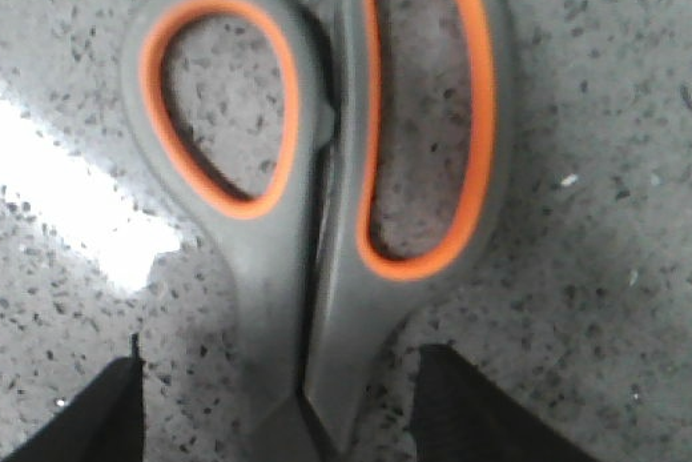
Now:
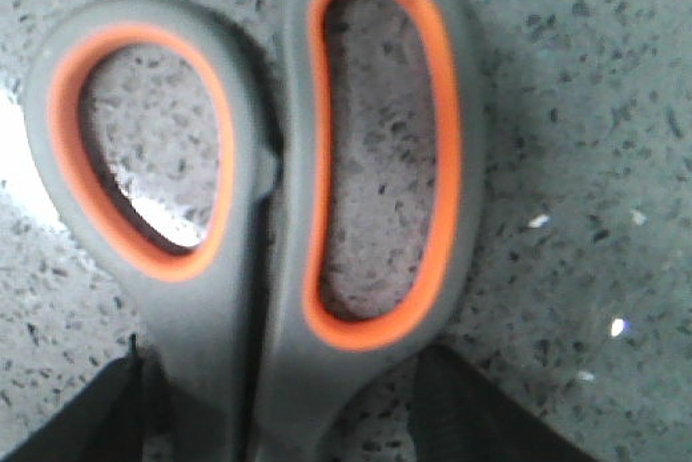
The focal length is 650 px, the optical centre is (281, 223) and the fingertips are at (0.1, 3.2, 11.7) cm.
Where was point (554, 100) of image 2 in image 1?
[584, 73]
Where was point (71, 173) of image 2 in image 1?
[159, 124]
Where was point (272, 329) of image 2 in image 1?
[329, 261]
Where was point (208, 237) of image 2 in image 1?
[275, 180]
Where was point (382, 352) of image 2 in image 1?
[425, 282]
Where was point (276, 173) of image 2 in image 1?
[334, 125]
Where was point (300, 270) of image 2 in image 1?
[353, 211]
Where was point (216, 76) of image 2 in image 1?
[285, 40]
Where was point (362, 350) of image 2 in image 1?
[407, 280]
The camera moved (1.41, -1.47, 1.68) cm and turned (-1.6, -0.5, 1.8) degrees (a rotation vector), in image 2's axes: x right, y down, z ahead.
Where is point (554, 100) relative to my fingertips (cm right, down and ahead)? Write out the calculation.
In image 1: (584, 73)
Lens distortion: small
Corrected for the turn = (584, 73) rotated by (1.6, 0.5, -1.8) degrees = (588, 43)
Parallax in y = 43 - 100 = -57 px
Pixels from centre = 43 - 223 = -180 px
Depth = (focal length * move down - pixels from centre * move ahead) / parallax = (650 * (-1.47) - (-180) * 1.68) / (-57) = (-955.5 - (-302.4)) / (-57) = -653.1 / (-57) = 11.5 cm
Right of the camera = (x - centre x) * depth / focal length = (554 - 281) * 11.5 / 650 = 4.8 cm
Down from the camera = (y - centre y) * depth / focal length = (100 - 223) * 11.5 / 650 = -2.2 cm
Offset = (right, down, depth) - fingertips = (4.8, -2.2, 11.5) - (0.1, 3.2, 11.7) = (4.7, -5.4, -0.2) cm
If I closed now, would that point be between the fingertips? no
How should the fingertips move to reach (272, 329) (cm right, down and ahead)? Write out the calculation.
In image 1: (329, 261)
Lens distortion: small
Corrected for the turn = (329, 261) rotated by (1.6, 0.5, -1.8) degrees = (336, 241)
Parallax in y = 241 - 329 = -88 px
Pixels from centre = 241 - 223 = 18 px
Depth = (focal length * move down - pixels from centre * move ahead) / parallax = (650 * (-1.47) - 18 * 1.68) / (-88) = (-955.5 - 30.24) / (-88) = -985.74 / (-88) = 11.2 cm
Right of the camera = (x - centre x) * depth / focal length = (272 - 281) * 11.2 / 650 = -0.2 cm
Down from the camera = (y - centre y) * depth / focal length = (329 - 223) * 11.2 / 650 = 1.8 cm
Offset = (right, down, depth) - fingertips = (-0.2, 1.8, 11.2) - (0.1, 3.2, 11.7) = (-0.3, -1.4, -0.5) cm
If I closed now, would that point be between the fingertips? maybe
